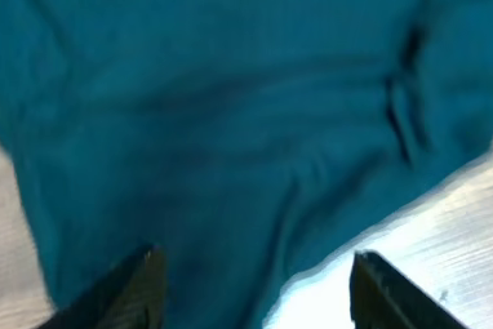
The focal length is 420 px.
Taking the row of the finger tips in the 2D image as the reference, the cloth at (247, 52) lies above it.
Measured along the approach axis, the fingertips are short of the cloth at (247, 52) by 253 millimetres.
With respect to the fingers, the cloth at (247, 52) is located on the left.
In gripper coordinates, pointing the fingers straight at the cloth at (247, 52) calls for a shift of 11 millimetres to the left and 29 millimetres down.
